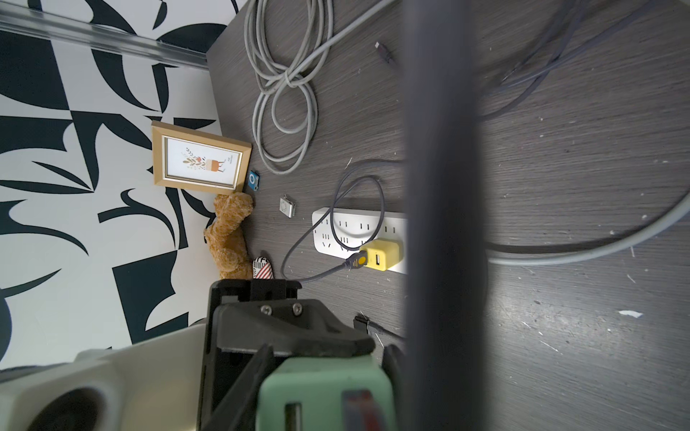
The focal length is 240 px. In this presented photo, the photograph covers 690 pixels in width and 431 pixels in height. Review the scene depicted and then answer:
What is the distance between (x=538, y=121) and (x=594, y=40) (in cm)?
6.1

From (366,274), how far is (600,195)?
0.952ft

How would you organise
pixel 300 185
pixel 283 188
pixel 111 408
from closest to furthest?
1. pixel 111 408
2. pixel 300 185
3. pixel 283 188

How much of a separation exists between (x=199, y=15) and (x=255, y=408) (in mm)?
709

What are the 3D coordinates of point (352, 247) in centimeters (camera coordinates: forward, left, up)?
(36.4, -3.0, -4.2)

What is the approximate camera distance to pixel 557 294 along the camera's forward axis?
0.245 m

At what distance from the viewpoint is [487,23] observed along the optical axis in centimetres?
24.0

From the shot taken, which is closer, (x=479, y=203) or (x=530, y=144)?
(x=530, y=144)

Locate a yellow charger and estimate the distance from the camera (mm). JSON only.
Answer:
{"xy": [383, 254], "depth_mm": 290}

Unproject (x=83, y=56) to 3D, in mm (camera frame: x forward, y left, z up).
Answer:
(522, 537, 326)

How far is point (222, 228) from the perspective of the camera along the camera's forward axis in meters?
0.612

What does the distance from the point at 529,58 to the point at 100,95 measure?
30.70 inches

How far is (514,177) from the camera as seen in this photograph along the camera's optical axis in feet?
0.820

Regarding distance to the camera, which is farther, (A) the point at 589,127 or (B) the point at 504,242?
(B) the point at 504,242

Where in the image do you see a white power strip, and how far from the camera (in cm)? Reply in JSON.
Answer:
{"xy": [354, 225], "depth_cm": 37.4}

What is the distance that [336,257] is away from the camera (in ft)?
1.499

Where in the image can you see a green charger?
(324, 392)

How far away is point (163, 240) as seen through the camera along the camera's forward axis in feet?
2.056

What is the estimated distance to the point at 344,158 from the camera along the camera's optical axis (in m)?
0.395

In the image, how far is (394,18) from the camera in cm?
29.9
